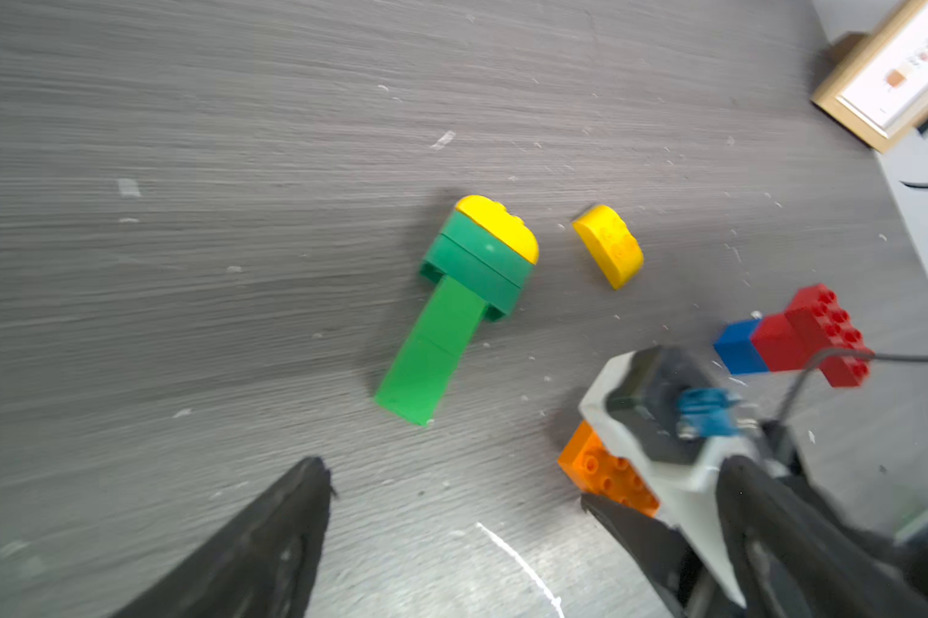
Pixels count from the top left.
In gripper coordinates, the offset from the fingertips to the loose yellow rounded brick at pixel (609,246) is 2.9 in to the right, 2.0 in down and 8.9 in forward.
